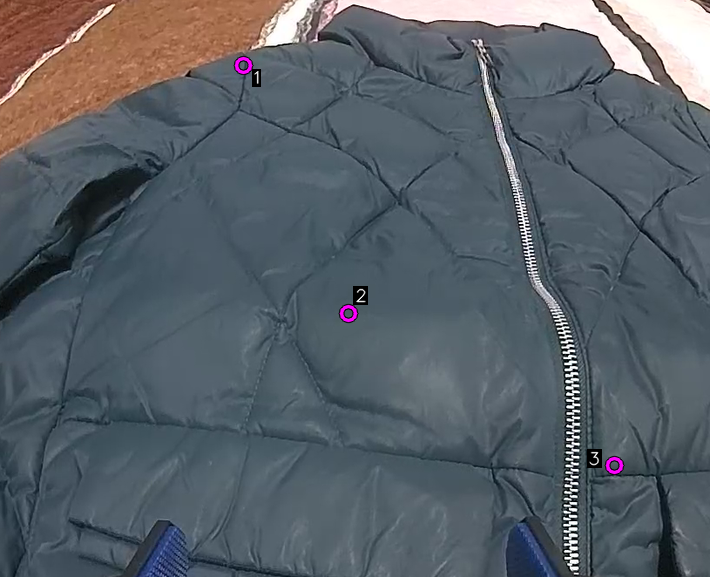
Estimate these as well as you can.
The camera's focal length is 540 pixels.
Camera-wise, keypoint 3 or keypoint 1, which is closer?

Keypoint 3.

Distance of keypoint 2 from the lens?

20.6 cm.

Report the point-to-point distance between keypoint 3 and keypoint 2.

11.6 cm.

